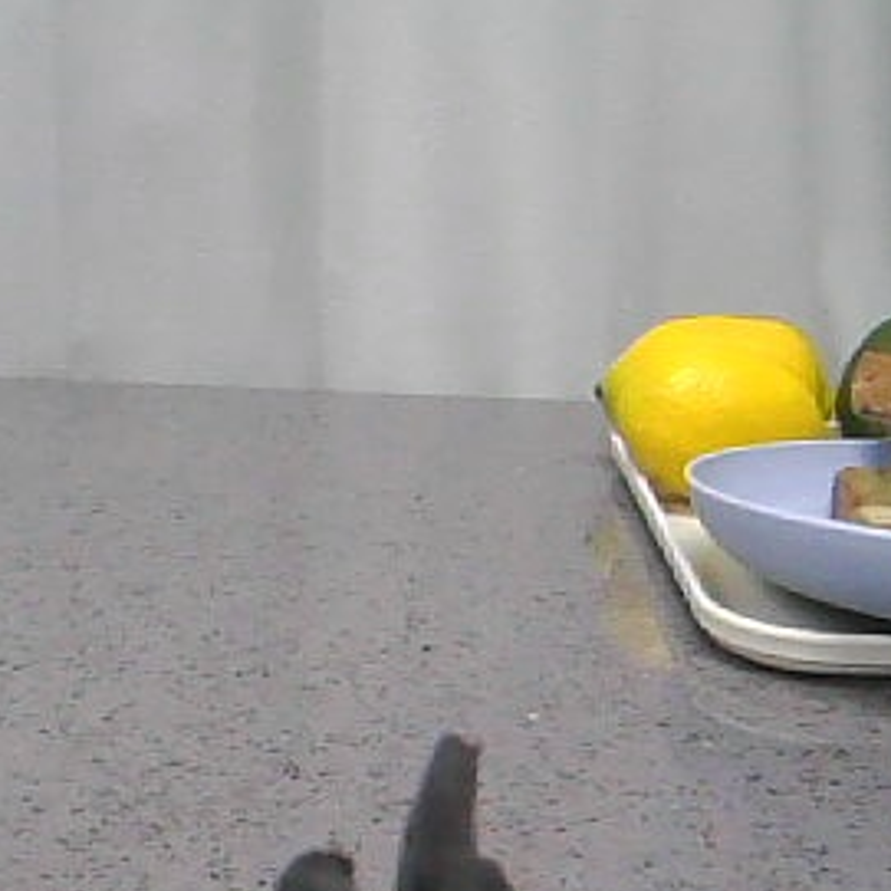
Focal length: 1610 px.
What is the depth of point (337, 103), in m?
0.733
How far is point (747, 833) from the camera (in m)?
0.359
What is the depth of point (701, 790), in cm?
38.0
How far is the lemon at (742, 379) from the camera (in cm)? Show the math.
Actual size ~ 8.4 cm
Opposite edges: (621, 439), (813, 345)
Apparent size = sqrt((813 - 621)**2 + (439 - 345)**2) = 214 px
Depth = focal length * actual size / apparent size = 1610 * 8.4 / 214 = 63.2 cm
